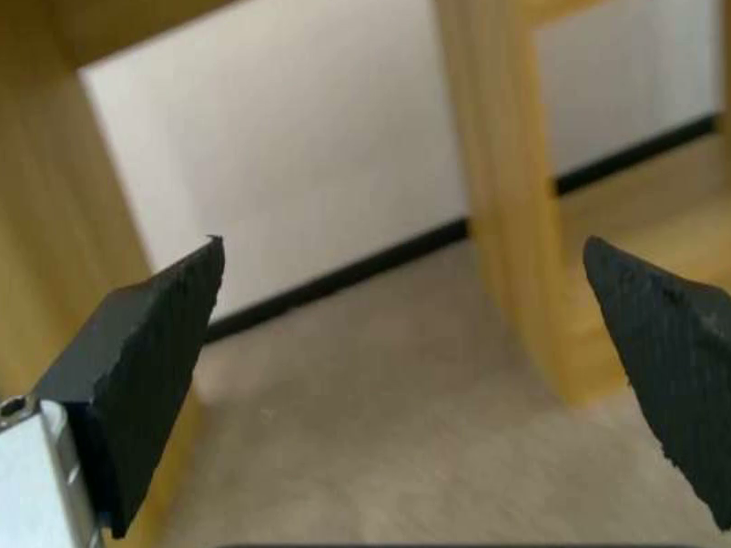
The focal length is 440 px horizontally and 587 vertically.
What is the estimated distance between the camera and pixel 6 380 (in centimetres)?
50.7

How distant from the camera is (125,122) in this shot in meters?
1.032

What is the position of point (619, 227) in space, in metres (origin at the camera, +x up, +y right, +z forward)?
(0.054, 0.389, 0.669)

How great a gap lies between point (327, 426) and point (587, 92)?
840 mm

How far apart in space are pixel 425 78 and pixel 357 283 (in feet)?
1.332

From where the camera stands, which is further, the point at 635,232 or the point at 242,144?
the point at 242,144

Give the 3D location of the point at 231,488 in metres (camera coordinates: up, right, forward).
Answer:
(-0.245, -0.204, 0.682)

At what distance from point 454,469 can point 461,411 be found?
3.56 inches

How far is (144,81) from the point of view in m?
1.010

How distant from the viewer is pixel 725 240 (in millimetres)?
537

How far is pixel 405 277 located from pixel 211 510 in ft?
1.885

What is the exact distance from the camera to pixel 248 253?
1107 mm

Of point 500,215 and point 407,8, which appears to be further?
point 407,8

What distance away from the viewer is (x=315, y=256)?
1.109 meters

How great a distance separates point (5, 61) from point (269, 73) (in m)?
0.504

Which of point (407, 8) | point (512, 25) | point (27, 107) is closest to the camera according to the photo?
point (512, 25)

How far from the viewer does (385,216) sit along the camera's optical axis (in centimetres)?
108.5

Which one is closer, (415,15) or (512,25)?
(512,25)

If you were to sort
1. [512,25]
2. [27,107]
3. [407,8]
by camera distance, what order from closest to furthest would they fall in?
[512,25] → [27,107] → [407,8]

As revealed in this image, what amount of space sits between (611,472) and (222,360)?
0.839m

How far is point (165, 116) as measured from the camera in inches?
40.53

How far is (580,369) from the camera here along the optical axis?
0.525 m

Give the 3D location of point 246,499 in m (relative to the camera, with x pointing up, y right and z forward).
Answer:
(-0.246, -0.173, 0.651)
